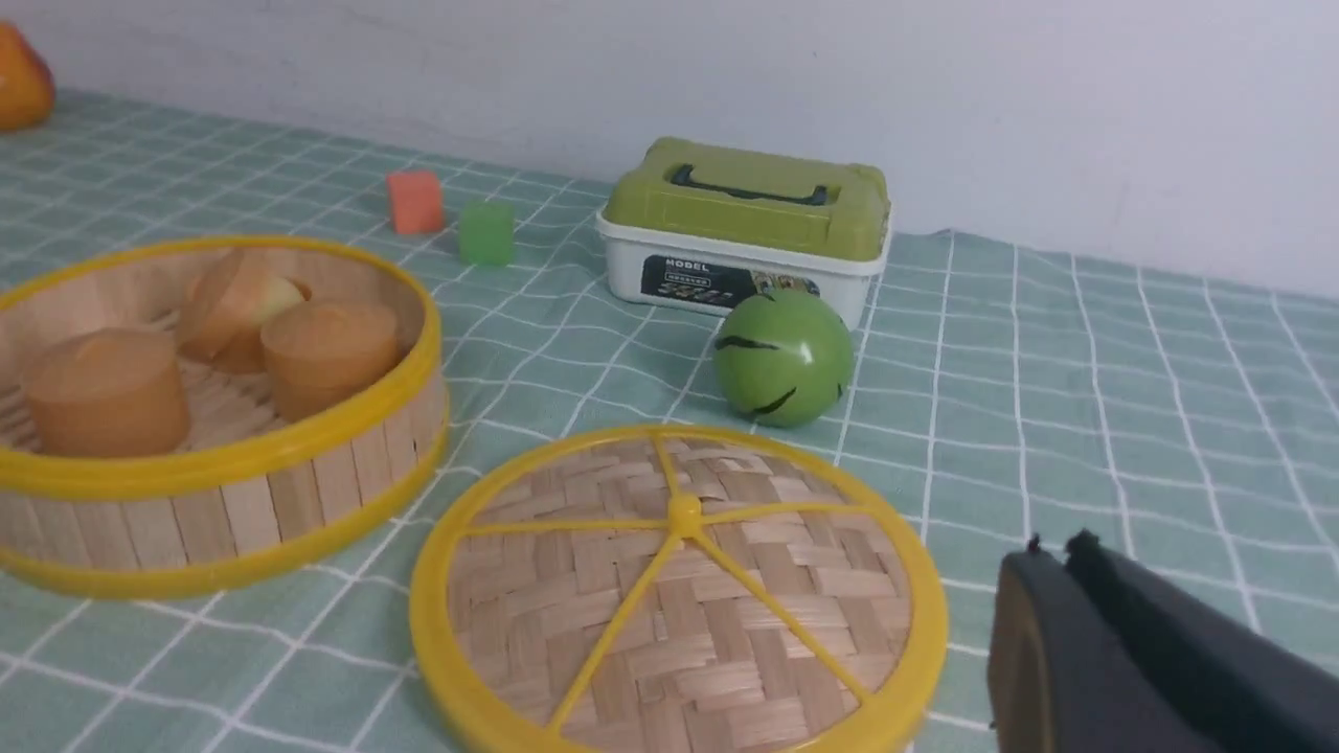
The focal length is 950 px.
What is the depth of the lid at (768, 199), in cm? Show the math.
True span ≈ 17.8 cm
Opposite edges: (623, 176), (888, 218)
Span in the image = √((888 − 623)² + (218 − 176)²) = 268 px
Distance from the camera = focal length × true span ÷ span in the image = 950 × 17.8 ÷ 268 = 63.1 cm
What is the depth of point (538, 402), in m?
0.534
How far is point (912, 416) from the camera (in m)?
0.548
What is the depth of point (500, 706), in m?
0.336
